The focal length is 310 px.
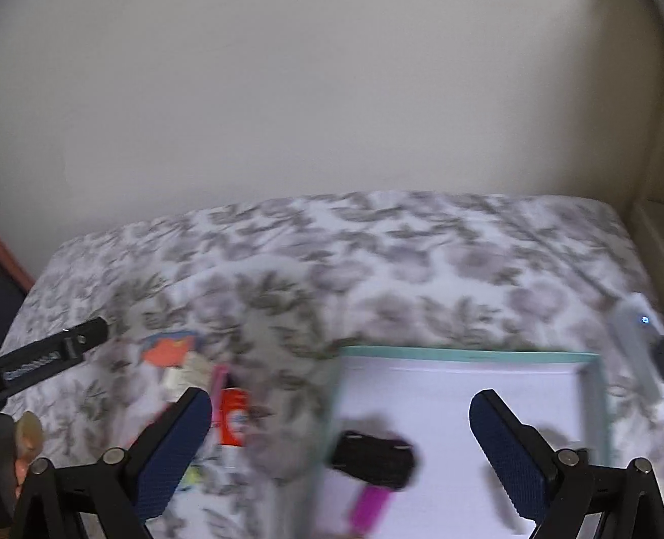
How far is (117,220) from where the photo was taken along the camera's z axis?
59.3 centimetres

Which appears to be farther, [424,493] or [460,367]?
[460,367]

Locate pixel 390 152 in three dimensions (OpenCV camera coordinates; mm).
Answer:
(79, -163, 405)

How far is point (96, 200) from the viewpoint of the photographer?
557mm

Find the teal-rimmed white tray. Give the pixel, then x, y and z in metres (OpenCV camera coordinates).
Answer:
(464, 355), at (0.106, 0.067, 0.228)

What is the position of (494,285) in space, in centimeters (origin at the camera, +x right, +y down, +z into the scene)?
(16.8, 1.4, 29.2)

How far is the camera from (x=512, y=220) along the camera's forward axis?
13.63 inches

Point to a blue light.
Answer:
(646, 320)

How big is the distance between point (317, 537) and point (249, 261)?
1.041 feet

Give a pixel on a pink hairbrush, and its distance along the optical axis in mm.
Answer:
(368, 509), 176 mm

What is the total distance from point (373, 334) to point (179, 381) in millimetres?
196

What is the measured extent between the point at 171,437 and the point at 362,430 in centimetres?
19.0

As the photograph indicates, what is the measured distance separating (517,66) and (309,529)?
52.4 centimetres

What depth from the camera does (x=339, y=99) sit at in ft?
1.194

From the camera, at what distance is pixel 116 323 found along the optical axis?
378 mm

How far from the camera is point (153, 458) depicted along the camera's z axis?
6.1 centimetres

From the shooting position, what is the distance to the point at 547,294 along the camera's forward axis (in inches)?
10.61

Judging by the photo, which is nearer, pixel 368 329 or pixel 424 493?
pixel 424 493

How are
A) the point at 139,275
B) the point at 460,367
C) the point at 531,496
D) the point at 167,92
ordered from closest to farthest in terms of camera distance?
the point at 531,496 → the point at 460,367 → the point at 167,92 → the point at 139,275

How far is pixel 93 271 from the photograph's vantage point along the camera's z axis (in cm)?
49.5
